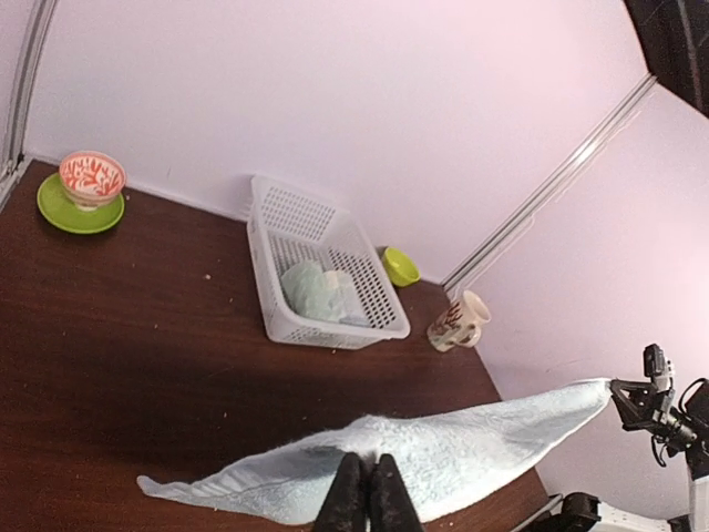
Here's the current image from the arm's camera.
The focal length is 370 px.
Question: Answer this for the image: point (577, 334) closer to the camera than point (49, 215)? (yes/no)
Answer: no

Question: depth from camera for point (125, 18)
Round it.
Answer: 40 cm

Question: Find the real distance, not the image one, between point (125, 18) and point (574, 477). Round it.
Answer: 133 cm

